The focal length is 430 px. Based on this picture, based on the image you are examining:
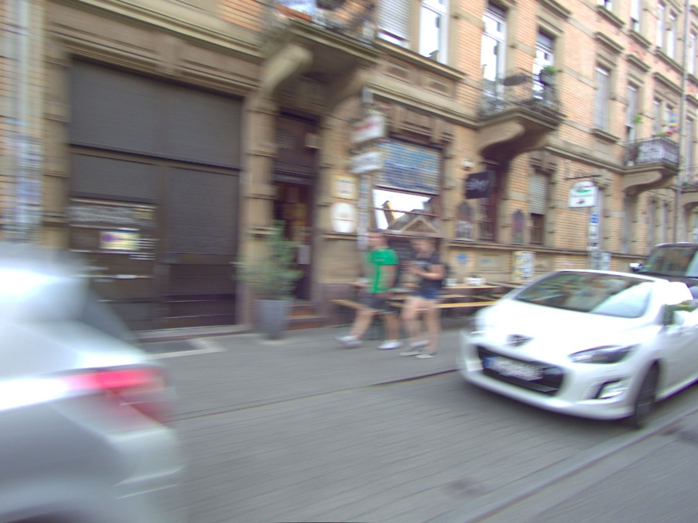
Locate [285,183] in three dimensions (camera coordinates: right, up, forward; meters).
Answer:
(-1.32, 1.55, 8.87)

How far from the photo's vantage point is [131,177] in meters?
5.96

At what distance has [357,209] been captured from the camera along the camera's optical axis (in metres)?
8.31

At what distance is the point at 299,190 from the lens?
8.35 metres

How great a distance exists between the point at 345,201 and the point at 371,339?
2.73 m

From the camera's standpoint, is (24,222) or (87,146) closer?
(24,222)

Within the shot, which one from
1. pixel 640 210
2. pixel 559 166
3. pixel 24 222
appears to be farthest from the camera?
pixel 640 210

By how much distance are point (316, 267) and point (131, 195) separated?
3267 millimetres

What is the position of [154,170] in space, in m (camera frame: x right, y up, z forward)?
(-2.86, 1.29, 6.15)

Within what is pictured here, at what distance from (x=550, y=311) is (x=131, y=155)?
5763mm

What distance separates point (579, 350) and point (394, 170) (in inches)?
227

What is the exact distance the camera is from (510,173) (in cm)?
1137

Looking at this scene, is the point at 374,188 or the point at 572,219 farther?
the point at 572,219

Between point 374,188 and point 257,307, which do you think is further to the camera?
point 374,188

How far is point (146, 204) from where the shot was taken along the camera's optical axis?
20.1ft

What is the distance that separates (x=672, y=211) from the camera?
1849 centimetres

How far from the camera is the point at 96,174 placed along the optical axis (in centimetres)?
578

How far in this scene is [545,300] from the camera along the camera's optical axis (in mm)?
4913

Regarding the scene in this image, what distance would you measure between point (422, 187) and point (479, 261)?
2471mm

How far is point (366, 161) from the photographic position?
755 centimetres

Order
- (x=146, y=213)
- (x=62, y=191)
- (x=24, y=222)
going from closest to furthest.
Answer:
1. (x=24, y=222)
2. (x=62, y=191)
3. (x=146, y=213)

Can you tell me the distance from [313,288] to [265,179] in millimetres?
2088

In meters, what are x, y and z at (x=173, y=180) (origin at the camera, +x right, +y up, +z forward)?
(-2.66, 1.19, 6.36)
